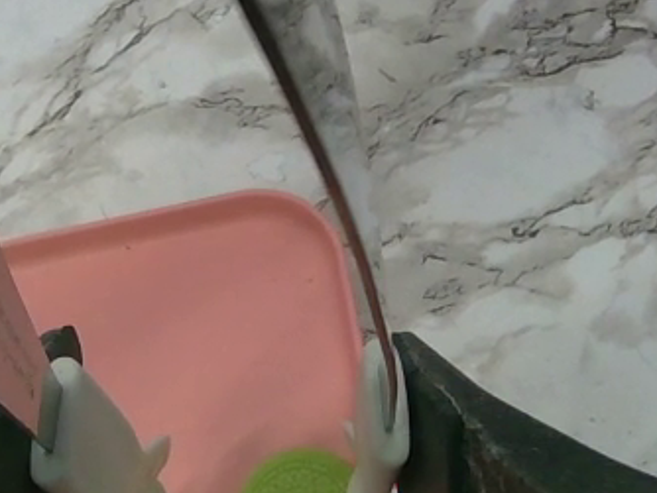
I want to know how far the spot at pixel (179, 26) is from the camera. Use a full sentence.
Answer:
In this image, the depth of the spot at pixel (179, 26) is roughly 34.2 centimetres.
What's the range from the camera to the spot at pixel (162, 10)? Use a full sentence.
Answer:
In this image, the depth of the spot at pixel (162, 10) is roughly 34.7 centimetres.
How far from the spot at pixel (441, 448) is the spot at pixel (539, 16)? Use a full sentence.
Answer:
The distance from the spot at pixel (539, 16) to the spot at pixel (441, 448) is 26.3 centimetres.
